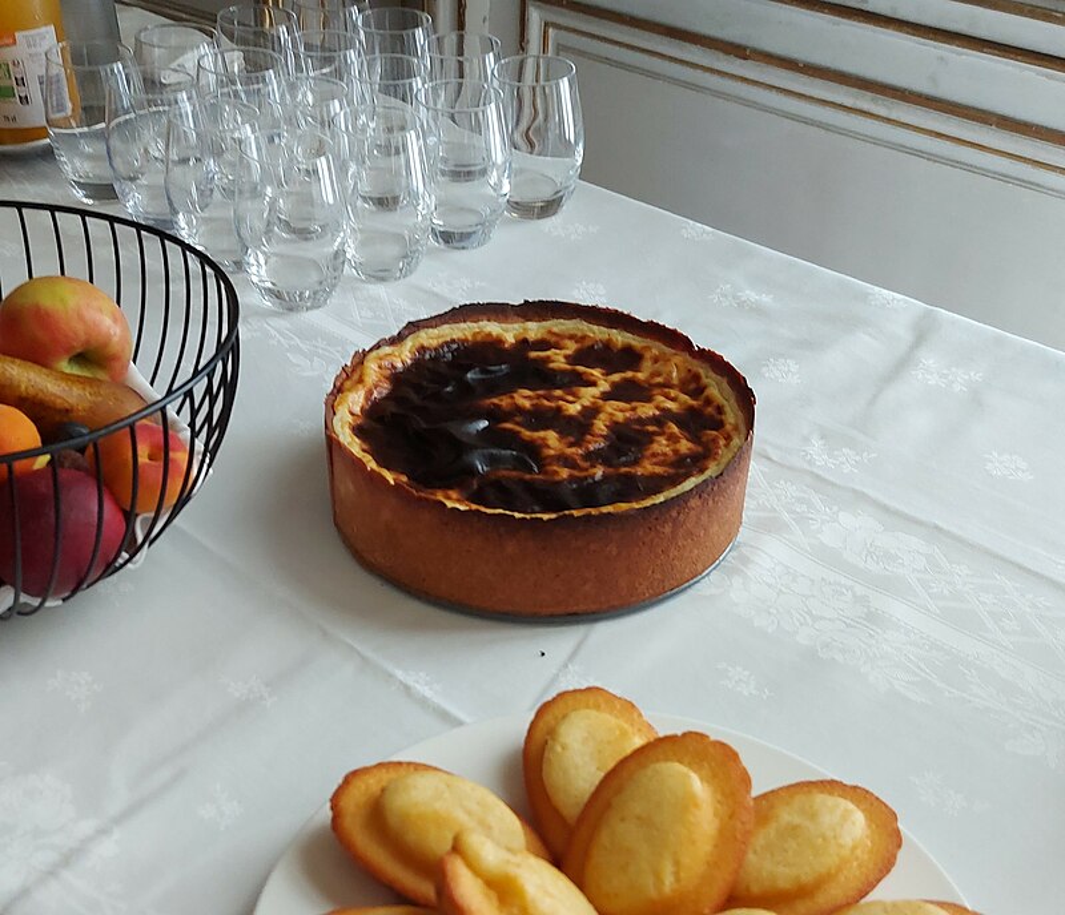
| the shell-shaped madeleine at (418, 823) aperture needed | 5.7 cm |
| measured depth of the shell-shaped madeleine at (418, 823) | 75.8 cm |
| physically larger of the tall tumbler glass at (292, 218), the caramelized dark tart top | the caramelized dark tart top |
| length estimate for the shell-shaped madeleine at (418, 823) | 8.6 cm |
